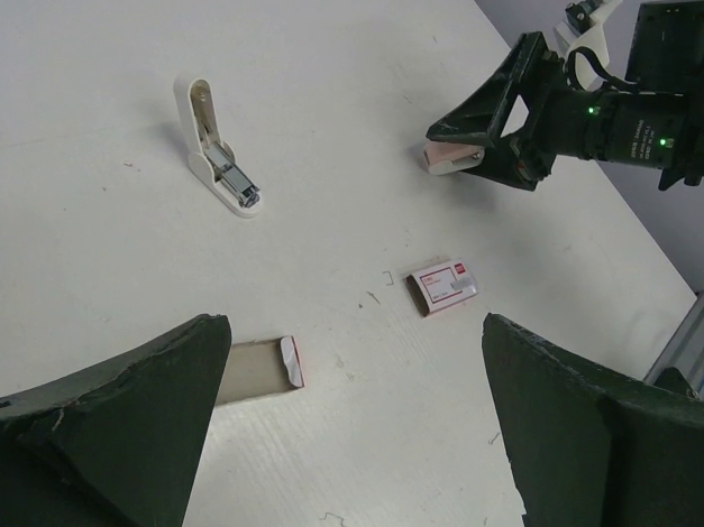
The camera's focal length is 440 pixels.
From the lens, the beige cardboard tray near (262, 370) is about 30.5 cm away.
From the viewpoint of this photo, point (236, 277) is 32.8 cm away.
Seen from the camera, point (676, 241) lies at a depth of 65.2 cm.
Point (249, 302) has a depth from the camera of 32.5 cm.
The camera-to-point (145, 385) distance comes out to 9.3 cm.
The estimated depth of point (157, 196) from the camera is 32.8 cm.
